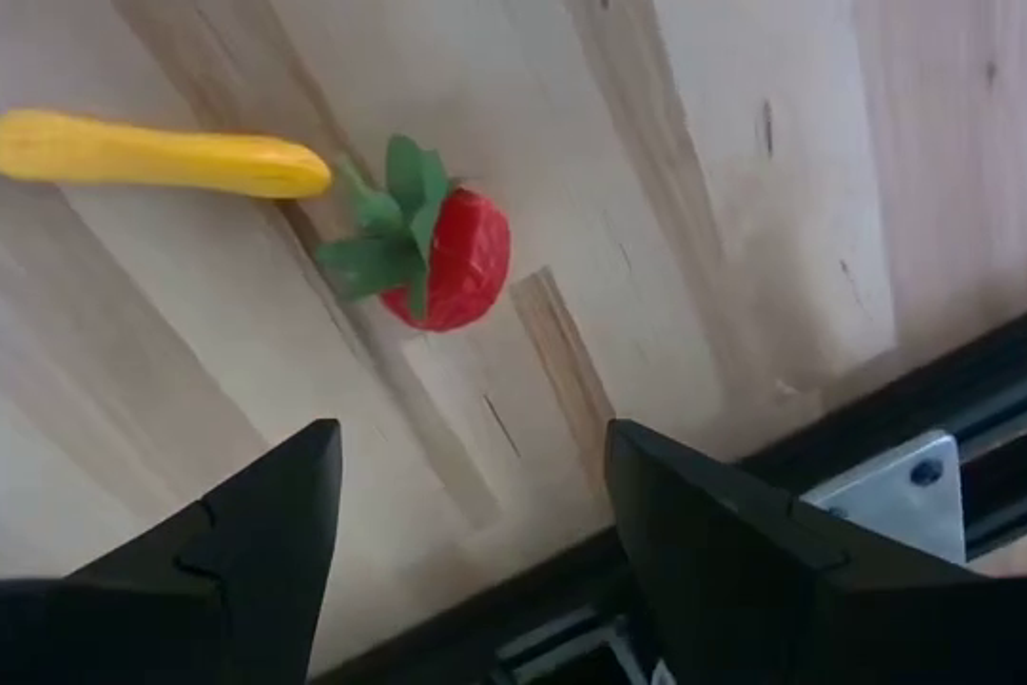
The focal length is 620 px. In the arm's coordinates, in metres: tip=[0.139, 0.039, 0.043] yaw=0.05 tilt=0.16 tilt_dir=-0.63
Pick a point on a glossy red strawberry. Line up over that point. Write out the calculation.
Glossy red strawberry: pixel (426, 257)
Going straight down, the gripper lands at: (445, 315)
Gap right in the image ≈ -0.008 m
Gap up in the image ≈ 0.025 m
Image right, in the arm's axes = (cos(yaw), sin(yaw)) = (cos(0.05), sin(0.05)) = (0.999, 0.050)
Image up, in the arm's axes = (-sin(yaw), cos(yaw)) = (-0.050, 0.999)
Move = gap right × image right + gap up × image up = -0.008 × (0.999, 0.050) + 0.025 × (-0.050, 0.999) = (-0.009, 0.025) m
Goal = tip + move = (0.139, 0.039) + (-0.009, 0.025) = (0.130, 0.064) m
Length of the move = √((-0.009)² + 0.025²) = 0.027 m
Lined up to begin with (within 0.02 m)? 0.027 ≥ 0.02, so no
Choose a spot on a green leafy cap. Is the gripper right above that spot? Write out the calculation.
Green leafy cap: pixel (377, 263)
Going straight down, the gripper lands at: (445, 315)
Gap right in the image ≈ -0.018 m
Gap up in the image ≈ 0.024 m
Image right, in the arm's axes = (cos(yaw), sin(yaw)) = (cos(0.05), sin(0.05)) = (0.999, 0.050)
Image up, in the arm's axes = (-sin(yaw), cos(yaw)) = (-0.050, 0.999)
Move = gap right × image right + gap up × image up = -0.018 × (0.999, 0.050) + 0.024 × (-0.050, 0.999) = (-0.019, 0.023) m
Goal = tip + move = (0.139, 0.039) + (-0.019, 0.023) = (0.120, 0.062) m
Length of the move = √((-0.019)² + 0.023²) = 0.030 m
Lined up (within 0.02 m)? 0.030 ≥ 0.02, so no
